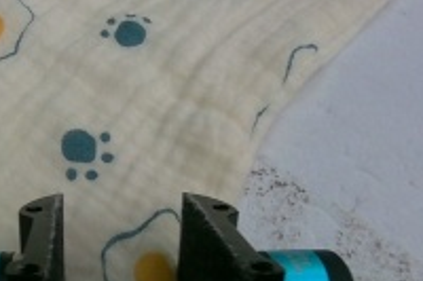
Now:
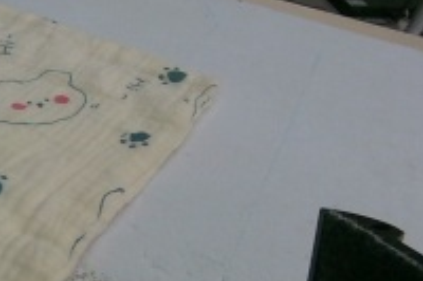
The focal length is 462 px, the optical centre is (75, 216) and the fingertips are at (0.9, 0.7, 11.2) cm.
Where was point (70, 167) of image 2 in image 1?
[239, 13]
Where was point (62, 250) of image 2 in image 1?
[241, 126]
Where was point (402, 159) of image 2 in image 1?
out of view
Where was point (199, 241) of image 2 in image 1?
out of view
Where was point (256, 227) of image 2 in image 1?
out of view
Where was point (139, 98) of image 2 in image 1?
out of view
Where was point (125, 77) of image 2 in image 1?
out of view
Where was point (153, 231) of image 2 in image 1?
[360, 113]
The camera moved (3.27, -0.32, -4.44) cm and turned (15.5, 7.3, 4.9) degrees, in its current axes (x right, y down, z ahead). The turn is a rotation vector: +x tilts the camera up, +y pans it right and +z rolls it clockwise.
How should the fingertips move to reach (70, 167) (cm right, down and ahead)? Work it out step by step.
Same point in image 1: (239, 13)
Lens distortion: small
Corrected for the turn = (239, 13) rotated by (-15.5, -7.3, -4.9) degrees = (154, 144)
Disparity in x = 154 - 70 = 84 px
Pixels from centre = 154 - 75 = 79 px
Depth = (focal length * move right - pixels from centre * move ahead) / disparity = (462 * 3.27 - 79 * (-4.44)) / 84 = (1510.74 - (-350.76)) / 84 = 1861.5 / 84 = 22.2 cm
Right of the camera = (x - centre x) * depth / focal length = (70 - 75) * 22.2 / 462 = -0.2 cm
Down from the camera = (y - centre y) * depth / focal length = (167 - 216) * 22.2 / 462 = -2.4 cm
From the fingertips = (right, down, depth) - fingertips = (-0.2, -2.4, 22.2) - (0.9, 0.7, 11.2) = (-1.1, -3.1, 11.0) cm
Between the fingers? no
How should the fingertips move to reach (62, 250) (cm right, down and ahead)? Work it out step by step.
Same point in image 1: (241, 126)
Lens distortion: small
Corrected for the turn = (241, 126) rotated by (-15.5, -7.3, -4.9) degrees = (172, 242)
Disparity in x = 172 - 62 = 110 px
Pixels from centre = 172 - 75 = 97 px
Depth = (focal length * move right - pixels from centre * move ahead) / disparity = (462 * 3.27 - 97 * (-4.44)) / 110 = (1510.74 - (-430.68)) / 110 = 1941.42 / 110 = 17.6 cm
Right of the camera = (x - centre x) * depth / focal length = (62 - 75) * 17.6 / 462 = -0.5 cm
Down from the camera = (y - centre y) * depth / focal length = (250 - 216) * 17.6 / 462 = 1.3 cm
From the fingertips = (right, down, depth) - fingertips = (-0.5, 1.3, 17.6) - (0.9, 0.7, 11.2) = (-1.4, 0.6, 6.4) cm
Between the fingers? no
